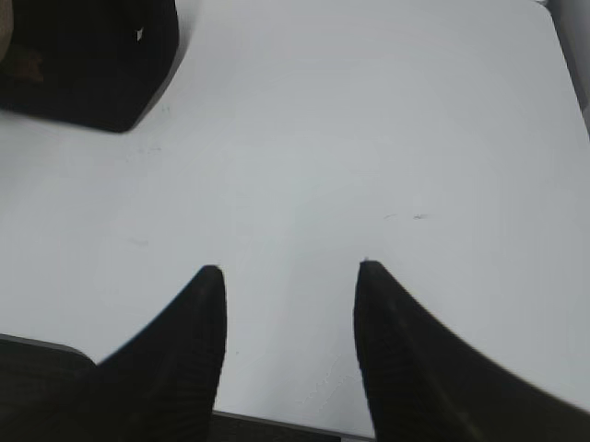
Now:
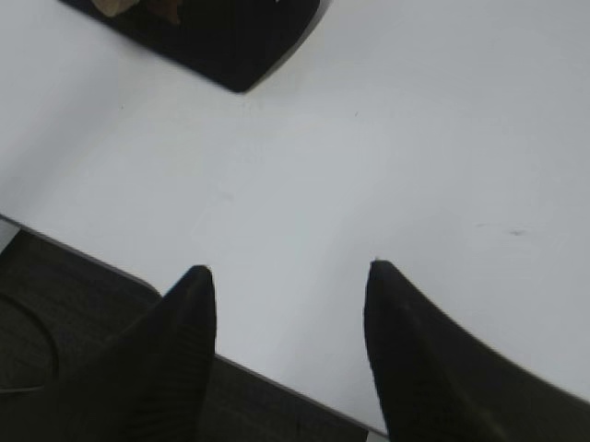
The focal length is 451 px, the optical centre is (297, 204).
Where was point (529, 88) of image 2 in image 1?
[402, 108]
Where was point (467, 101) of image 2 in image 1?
[353, 127]
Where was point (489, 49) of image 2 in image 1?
[361, 80]
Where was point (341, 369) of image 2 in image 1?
[291, 398]
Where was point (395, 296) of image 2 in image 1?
on the gripper
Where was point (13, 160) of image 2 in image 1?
out of view
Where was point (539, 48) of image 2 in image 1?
[403, 73]
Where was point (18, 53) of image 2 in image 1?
out of view
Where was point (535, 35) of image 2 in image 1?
[397, 63]
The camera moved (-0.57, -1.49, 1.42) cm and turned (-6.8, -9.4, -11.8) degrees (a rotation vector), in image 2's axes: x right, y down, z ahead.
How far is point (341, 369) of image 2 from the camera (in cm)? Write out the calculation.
Match in image 1: (291, 398)
Lens distortion: small
With the camera's turn undone = (291, 398) rotated by (6.8, 9.4, 11.8) degrees = (331, 341)
Shift in y = 341 - 369 = -28 px
Pixels from centre = 341 - 204 = 137 px
Depth = (focal length * move down - pixels from centre * move ahead) / shift = (451 * (-1.49) - 137 * 1.42) / (-28) = (-671.99 - 194.54) / (-28) = -866.53 / (-28) = 30.9 cm
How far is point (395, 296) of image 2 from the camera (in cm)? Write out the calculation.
Match in image 1: it moves with the camera, so can't triangulate
Depth by eye ≈ 9.8 cm
